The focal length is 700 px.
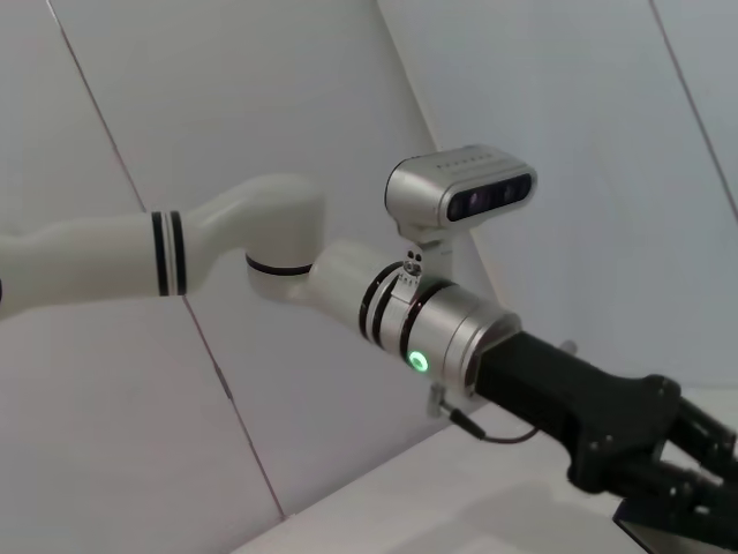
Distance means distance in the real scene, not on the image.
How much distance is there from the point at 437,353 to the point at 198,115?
544 millimetres

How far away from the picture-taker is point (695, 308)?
0.736 m

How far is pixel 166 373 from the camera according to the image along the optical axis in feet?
2.758

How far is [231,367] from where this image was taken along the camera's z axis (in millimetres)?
869

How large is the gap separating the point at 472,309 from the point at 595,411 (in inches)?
3.97

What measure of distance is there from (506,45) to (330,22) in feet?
0.841

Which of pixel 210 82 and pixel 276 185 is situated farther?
pixel 210 82

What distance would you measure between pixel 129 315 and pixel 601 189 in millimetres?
558

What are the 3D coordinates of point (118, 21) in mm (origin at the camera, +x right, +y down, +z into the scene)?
(-304, -302, 828)

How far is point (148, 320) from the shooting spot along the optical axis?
2.736 ft

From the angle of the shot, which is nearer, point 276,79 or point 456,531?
point 456,531

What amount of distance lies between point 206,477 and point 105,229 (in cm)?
45.5

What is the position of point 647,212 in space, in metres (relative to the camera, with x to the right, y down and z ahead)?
(0.283, -0.069, 0.735)

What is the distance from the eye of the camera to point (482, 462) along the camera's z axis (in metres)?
0.795

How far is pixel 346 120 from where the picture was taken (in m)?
0.931

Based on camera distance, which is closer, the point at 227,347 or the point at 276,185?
the point at 276,185

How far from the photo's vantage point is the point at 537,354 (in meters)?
0.435

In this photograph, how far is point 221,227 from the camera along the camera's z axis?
0.516m

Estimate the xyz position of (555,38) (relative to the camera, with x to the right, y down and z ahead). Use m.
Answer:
(0.186, -0.251, 0.736)

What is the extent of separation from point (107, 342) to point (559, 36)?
1.984 feet

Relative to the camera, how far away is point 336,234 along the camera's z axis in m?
0.926
